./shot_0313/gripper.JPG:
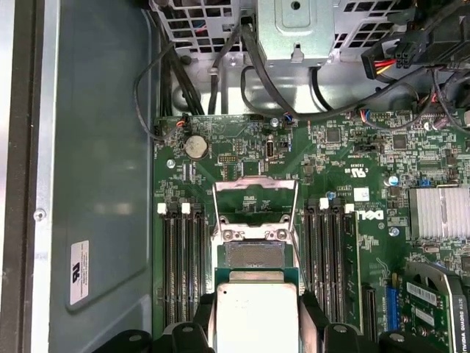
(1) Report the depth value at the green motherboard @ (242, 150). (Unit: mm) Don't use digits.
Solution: Two hundred sixty-two millimetres.
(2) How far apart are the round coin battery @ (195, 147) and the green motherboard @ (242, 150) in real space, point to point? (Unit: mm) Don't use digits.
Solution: Forty-three millimetres.
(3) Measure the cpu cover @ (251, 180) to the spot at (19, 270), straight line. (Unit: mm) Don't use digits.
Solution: One hundred seventy-four millimetres.
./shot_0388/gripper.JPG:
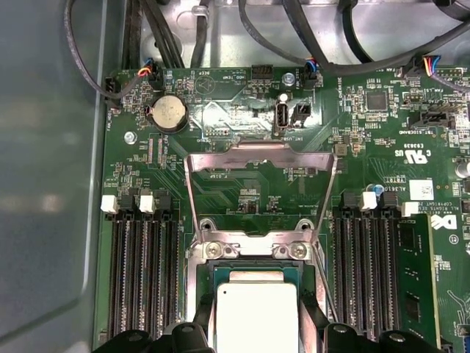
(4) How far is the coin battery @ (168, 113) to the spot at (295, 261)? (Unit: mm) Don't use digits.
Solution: One hundred ten millimetres.
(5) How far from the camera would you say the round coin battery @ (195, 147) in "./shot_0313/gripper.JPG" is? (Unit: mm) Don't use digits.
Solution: Two hundred sixty millimetres.
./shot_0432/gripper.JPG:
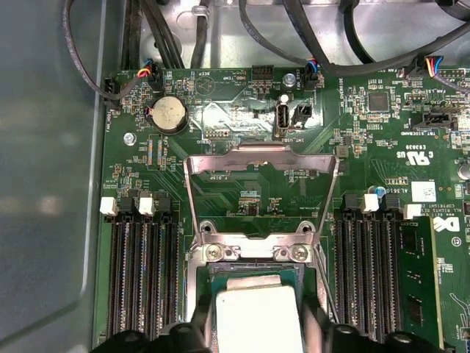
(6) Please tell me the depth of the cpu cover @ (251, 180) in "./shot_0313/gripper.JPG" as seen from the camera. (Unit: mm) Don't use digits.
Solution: Two hundred fifty-one millimetres.
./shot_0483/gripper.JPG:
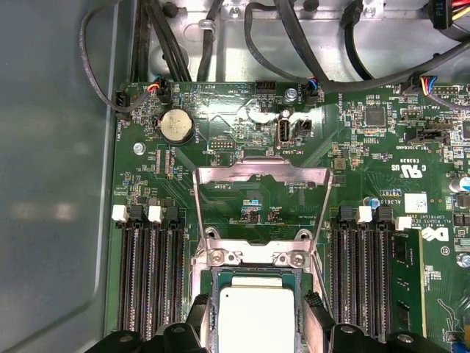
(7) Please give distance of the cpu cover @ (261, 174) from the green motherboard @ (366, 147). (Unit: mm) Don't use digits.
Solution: Sixty-six millimetres.
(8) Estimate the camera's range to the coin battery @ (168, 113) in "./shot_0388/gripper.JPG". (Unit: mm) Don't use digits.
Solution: One hundred sixty-nine millimetres.
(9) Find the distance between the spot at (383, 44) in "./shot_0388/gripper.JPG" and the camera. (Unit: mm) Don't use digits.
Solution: One hundred ninety millimetres.
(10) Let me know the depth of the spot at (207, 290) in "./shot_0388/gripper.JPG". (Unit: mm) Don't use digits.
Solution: One hundred sixty millimetres.
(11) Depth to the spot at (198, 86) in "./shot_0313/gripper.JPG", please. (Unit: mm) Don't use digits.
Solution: Two hundred eighty-seven millimetres.
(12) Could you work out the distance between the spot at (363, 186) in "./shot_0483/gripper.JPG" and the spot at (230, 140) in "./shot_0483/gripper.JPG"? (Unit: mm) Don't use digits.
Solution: Eighty-five millimetres.
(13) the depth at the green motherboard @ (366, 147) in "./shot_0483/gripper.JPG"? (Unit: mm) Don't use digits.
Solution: One hundred seventy-seven millimetres.
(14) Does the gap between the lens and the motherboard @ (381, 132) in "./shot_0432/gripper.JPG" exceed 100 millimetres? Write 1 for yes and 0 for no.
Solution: 1
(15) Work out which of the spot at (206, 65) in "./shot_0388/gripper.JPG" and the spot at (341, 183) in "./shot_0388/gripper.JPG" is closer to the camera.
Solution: The spot at (341, 183) in "./shot_0388/gripper.JPG".
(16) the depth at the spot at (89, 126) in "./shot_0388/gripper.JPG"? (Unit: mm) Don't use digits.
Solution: One hundred sixty-four millimetres.
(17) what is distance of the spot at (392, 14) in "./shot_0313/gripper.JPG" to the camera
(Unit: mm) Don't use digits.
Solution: Two hundred one millimetres.
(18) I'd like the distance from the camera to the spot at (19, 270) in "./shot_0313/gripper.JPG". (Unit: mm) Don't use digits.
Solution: One hundred eleven millimetres.
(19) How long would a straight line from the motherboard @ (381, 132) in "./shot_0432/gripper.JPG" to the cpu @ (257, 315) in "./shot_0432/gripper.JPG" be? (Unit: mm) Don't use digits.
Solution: One hundred twenty-three millimetres.
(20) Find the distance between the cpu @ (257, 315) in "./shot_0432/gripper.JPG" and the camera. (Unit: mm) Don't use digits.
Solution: One hundred fifty millimetres.
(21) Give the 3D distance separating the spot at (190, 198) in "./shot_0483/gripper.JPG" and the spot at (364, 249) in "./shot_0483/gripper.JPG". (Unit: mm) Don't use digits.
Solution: One hundred six millimetres.
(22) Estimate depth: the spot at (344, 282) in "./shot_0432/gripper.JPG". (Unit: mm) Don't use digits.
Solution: One hundred fifty-six millimetres.
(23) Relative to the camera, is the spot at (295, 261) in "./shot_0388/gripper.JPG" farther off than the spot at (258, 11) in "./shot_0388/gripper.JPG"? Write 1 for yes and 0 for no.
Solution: 0
